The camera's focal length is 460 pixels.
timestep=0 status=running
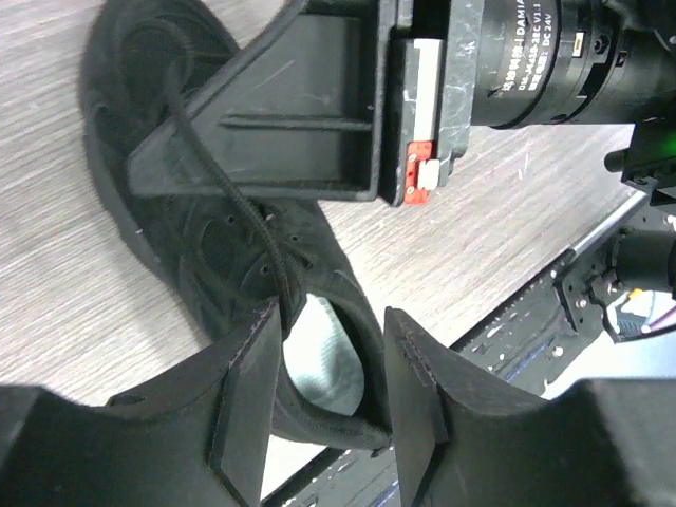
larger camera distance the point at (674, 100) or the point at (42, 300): the point at (42, 300)
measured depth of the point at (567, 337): 0.468 m
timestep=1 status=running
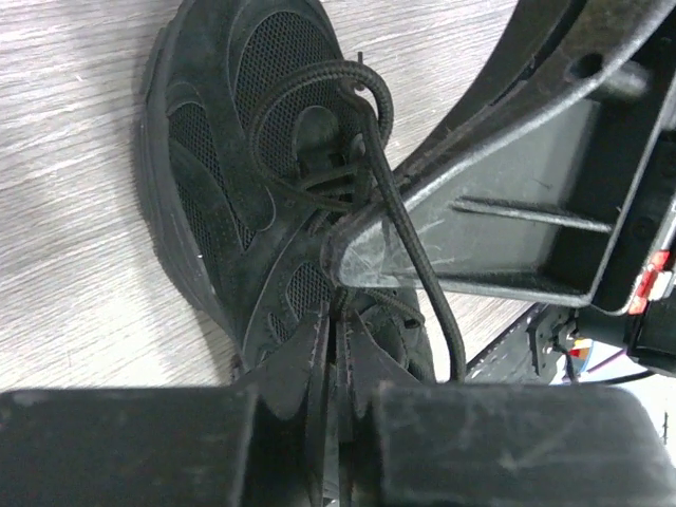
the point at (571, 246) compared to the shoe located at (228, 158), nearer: the point at (571, 246)
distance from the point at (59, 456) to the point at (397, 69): 0.314 m
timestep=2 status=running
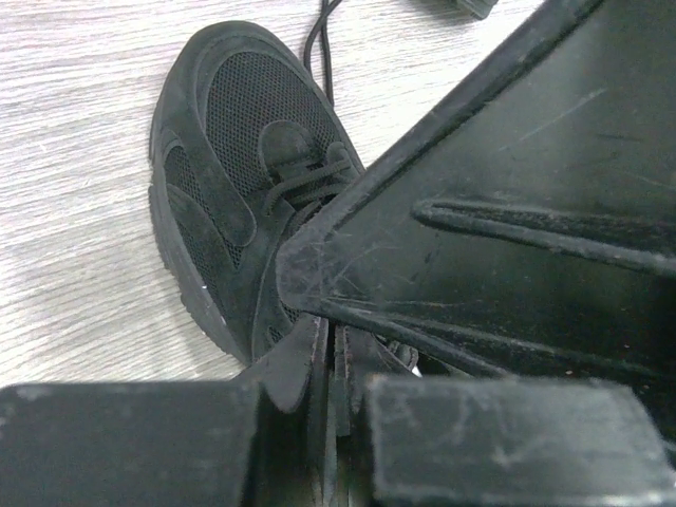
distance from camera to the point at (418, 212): 0.074 m
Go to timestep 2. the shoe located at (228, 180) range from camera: 0.196 m
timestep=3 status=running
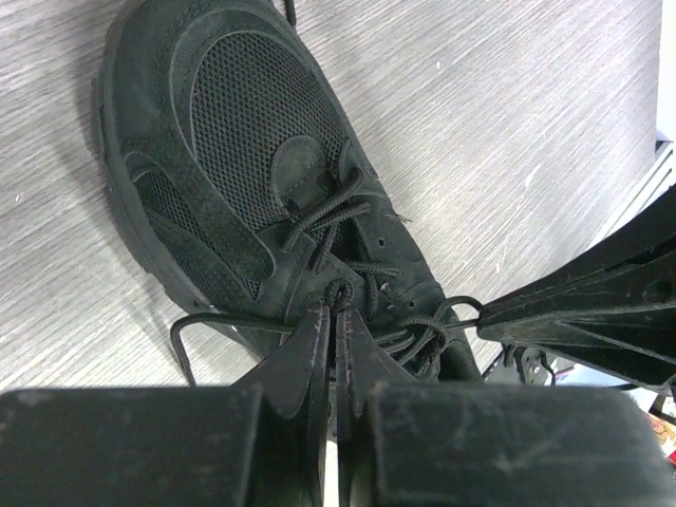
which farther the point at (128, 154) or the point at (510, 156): the point at (510, 156)
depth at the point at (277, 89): 0.160 m
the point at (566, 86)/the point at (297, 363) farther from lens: the point at (566, 86)
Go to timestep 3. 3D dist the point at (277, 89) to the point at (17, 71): 0.096 m
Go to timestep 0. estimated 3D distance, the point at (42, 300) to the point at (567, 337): 0.460 m
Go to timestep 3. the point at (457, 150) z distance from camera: 0.338 m
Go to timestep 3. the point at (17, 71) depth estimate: 0.165 m
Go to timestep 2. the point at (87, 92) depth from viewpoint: 0.234 m
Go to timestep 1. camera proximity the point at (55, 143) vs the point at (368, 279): the point at (368, 279)
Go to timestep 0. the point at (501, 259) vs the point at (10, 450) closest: the point at (10, 450)
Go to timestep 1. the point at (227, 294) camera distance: 0.202 m
